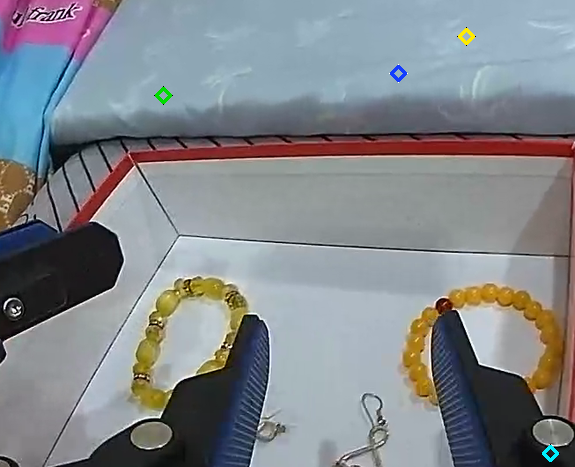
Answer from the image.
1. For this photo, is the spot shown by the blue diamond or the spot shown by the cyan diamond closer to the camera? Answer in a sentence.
Between the spot shown by the cyan diamond and the spot shown by the blue diamond, the nearer to the camera turns out to be the spot shown by the cyan diamond.
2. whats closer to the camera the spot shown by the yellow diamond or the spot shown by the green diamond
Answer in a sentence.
Of the two, the spot shown by the yellow diamond and the spot shown by the green diamond, the one nearest the camera is the spot shown by the yellow diamond.
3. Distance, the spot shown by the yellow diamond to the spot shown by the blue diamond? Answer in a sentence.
The segment joining the spot shown by the yellow diamond and the spot shown by the blue diamond has a length of 5.7 cm.
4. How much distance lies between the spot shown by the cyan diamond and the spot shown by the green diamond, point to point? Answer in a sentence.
Taking depth into account, the spot shown by the cyan diamond and the spot shown by the green diamond are 37.7 cm apart.
